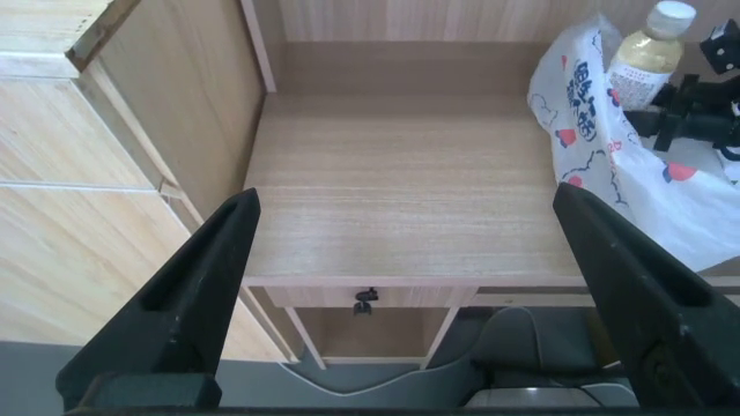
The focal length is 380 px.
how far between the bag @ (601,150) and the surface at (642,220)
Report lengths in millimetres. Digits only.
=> 76
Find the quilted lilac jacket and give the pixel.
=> no quilted lilac jacket in this image
